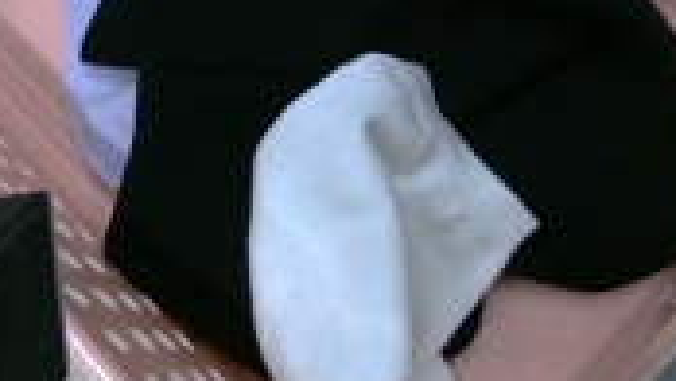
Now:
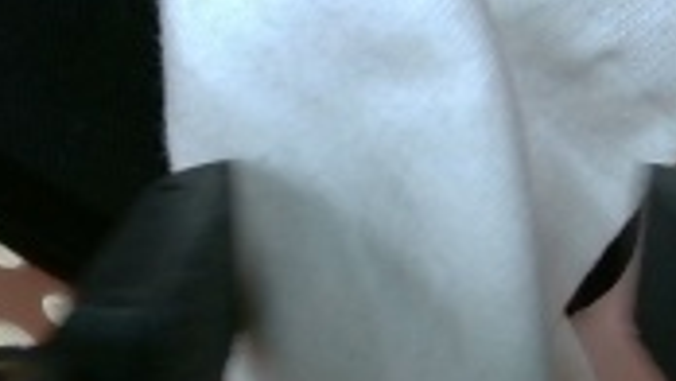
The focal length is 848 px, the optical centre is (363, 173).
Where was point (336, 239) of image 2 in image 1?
[327, 283]
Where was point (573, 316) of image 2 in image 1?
[448, 358]
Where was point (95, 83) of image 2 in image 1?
[216, 219]
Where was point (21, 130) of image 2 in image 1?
[177, 239]
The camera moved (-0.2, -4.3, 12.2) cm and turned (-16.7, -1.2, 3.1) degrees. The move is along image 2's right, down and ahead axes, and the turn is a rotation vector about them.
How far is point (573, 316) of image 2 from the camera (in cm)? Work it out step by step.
In image 1: (448, 358)
Lens distortion: small
Corrected for the turn = (448, 358) rotated by (16.7, 1.2, -3.1) degrees = (467, 103)
Parallax in y = 103 - 316 = -213 px
Pixels from centre = 103 - 173 = -70 px
Depth = (focal length * move down - pixels from centre * move ahead) / parallax = (848 * (-4.3) - (-70) * 12.2) / (-213) = (-3646.4 - (-854)) / (-213) = -2792.4 / (-213) = 13.1 cm
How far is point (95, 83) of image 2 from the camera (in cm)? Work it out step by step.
In image 1: (216, 219)
Lens distortion: small
Corrected for the turn = (216, 219) rotated by (16.7, 1.2, -3.1) degrees = (227, -24)
Parallax in x = 227 - 95 = 132 px
Pixels from centre = 227 - 363 = -136 px
Depth = (focal length * move right - pixels from centre * move ahead) / parallax = (848 * (-0.2) - (-136) * 12.2) / 132 = (-169.6 - (-1659.2)) / 132 = 1489.6 / 132 = 11.3 cm
